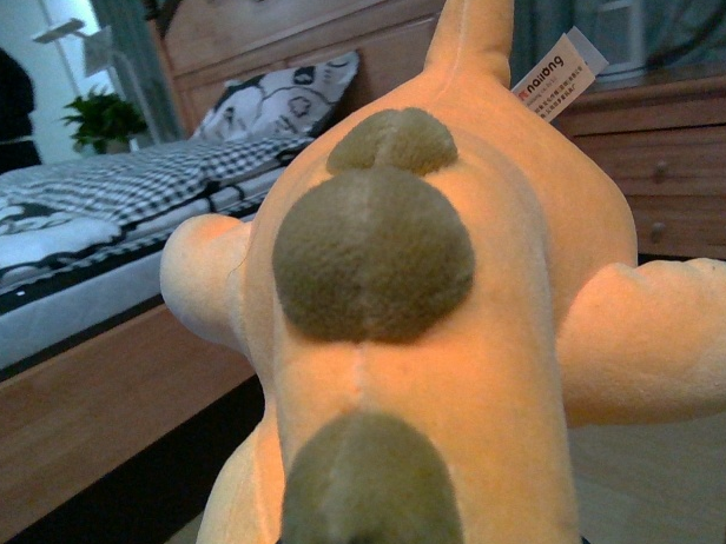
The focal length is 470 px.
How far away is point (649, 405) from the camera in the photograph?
11.2 centimetres

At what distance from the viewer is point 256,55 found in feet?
5.220

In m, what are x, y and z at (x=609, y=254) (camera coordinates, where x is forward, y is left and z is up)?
(0.127, -0.067, 0.005)

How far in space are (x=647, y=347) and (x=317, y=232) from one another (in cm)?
9.0

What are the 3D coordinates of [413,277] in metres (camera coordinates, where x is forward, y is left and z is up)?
(0.061, -0.007, -0.001)

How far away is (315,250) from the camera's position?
0.062m

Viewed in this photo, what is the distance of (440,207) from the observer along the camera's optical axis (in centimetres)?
6.6

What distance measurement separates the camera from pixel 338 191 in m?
0.065

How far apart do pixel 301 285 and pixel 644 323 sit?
0.090m

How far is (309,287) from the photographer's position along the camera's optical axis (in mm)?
63

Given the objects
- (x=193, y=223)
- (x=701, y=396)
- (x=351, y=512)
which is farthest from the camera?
(x=193, y=223)

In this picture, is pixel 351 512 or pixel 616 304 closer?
pixel 351 512

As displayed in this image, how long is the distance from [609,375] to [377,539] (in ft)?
0.279

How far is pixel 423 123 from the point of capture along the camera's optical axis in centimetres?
7.7

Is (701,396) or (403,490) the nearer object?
(403,490)

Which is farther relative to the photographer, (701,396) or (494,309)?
(701,396)

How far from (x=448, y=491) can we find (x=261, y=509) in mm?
64

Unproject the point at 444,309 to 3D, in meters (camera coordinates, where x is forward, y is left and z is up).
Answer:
(0.065, -0.011, -0.005)

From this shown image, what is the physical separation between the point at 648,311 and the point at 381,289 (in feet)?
0.280

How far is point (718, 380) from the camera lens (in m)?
0.106

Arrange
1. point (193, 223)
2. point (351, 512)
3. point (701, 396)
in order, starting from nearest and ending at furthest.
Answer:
point (351, 512) → point (701, 396) → point (193, 223)

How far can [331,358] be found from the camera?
0.065 m
